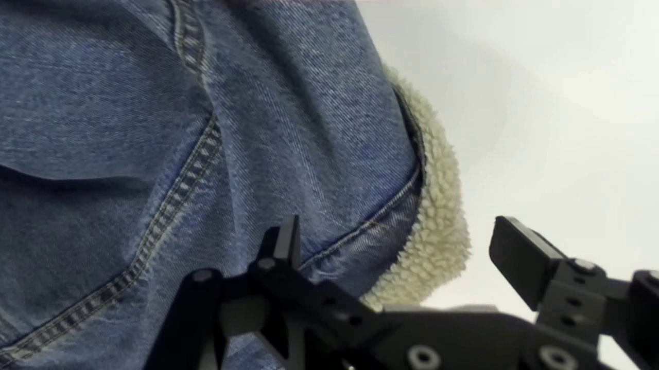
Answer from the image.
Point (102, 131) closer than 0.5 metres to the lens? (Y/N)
Y.
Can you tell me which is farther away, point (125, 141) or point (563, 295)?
Point (125, 141).
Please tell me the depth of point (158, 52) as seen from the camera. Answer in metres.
0.176 metres.
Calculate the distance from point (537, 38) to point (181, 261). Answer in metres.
0.249 metres.
